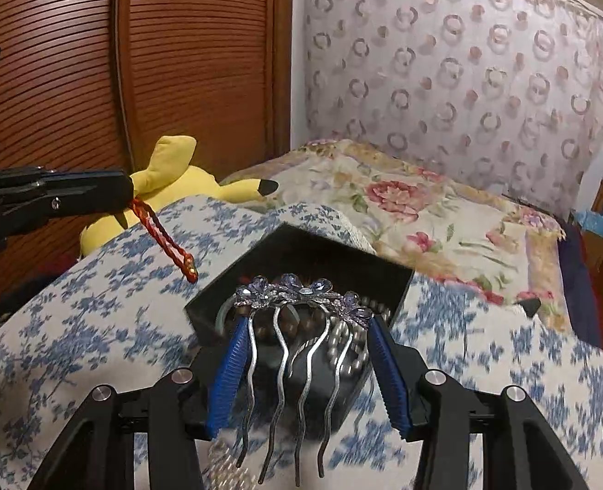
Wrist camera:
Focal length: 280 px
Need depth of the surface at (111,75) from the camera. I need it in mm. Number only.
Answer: 592
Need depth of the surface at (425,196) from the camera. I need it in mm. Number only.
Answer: 1056
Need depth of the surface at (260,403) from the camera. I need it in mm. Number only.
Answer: 182
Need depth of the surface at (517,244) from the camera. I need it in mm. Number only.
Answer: 805
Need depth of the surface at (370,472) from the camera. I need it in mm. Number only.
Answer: 137
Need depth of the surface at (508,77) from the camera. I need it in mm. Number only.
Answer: 1206
